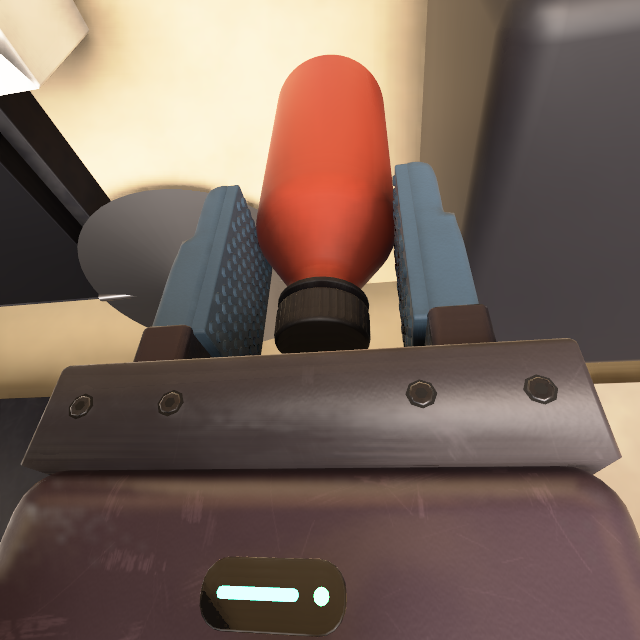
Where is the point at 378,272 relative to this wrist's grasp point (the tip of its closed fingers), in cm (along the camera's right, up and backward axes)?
(8.2, 3.7, -43.4)

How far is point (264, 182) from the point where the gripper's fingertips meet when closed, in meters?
0.024

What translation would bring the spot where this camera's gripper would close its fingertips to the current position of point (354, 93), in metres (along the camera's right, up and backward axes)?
(0.011, 0.049, -0.011)

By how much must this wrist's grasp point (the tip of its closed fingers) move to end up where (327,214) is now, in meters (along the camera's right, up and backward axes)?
(0.001, -0.002, 0.019)

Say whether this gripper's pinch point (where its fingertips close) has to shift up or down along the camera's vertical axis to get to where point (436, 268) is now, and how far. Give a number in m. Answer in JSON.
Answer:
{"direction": "down", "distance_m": 0.020}

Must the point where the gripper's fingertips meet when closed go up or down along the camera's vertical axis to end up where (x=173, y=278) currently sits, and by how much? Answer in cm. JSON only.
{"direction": "down", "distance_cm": 2.1}

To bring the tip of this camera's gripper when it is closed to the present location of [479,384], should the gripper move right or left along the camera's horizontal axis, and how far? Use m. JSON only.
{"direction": "right", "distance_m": 0.024}

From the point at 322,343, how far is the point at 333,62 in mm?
112

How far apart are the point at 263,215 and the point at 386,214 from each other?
1.45 inches

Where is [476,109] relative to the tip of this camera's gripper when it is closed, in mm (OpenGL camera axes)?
(69, 63, -49)

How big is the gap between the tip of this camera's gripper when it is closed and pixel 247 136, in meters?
0.320

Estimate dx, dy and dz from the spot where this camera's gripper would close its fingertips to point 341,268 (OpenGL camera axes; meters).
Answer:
(0.004, -0.017, 0.019)

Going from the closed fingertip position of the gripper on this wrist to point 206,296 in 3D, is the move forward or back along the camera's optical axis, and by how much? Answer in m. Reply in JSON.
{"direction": "back", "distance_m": 0.035}

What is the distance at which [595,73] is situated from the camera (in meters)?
0.140

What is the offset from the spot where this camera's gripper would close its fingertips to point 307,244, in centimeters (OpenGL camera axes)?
(-0.5, -1.0, 1.8)

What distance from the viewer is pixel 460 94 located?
20.5 centimetres

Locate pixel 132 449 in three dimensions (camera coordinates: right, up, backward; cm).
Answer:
(-3.1, -2.2, -6.6)

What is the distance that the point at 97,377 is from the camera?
7.5 cm

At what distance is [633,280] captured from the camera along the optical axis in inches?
9.05

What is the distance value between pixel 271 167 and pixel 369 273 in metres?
0.047
